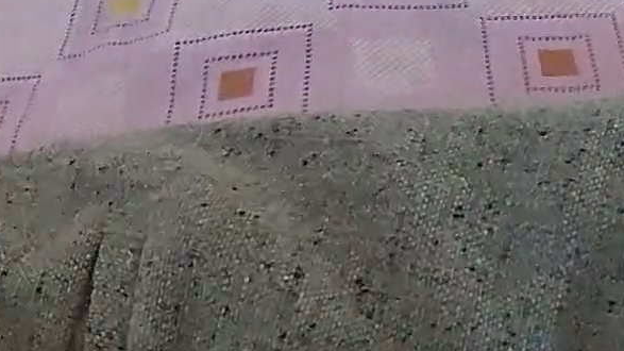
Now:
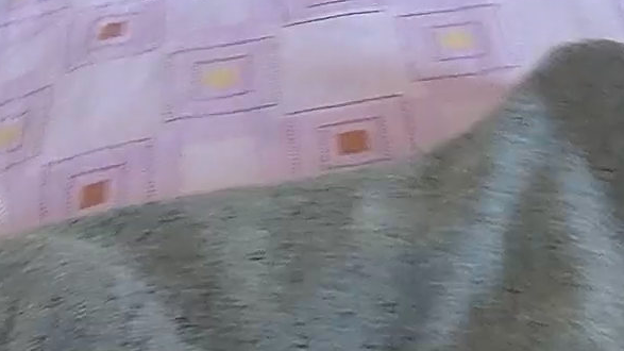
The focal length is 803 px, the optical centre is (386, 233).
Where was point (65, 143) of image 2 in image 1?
[203, 19]
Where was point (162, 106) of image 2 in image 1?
out of view
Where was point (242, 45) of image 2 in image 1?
out of view
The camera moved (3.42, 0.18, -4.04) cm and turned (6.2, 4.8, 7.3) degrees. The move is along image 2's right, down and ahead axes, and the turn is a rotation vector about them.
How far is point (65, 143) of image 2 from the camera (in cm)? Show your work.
Match in image 1: (203, 19)
Lens distortion: too large to triangulate
Estimated depth ≈ 26.2 cm
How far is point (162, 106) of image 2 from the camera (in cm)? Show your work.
Match in image 1: out of view, so can't triangulate
Estimated depth ≈ 27.1 cm
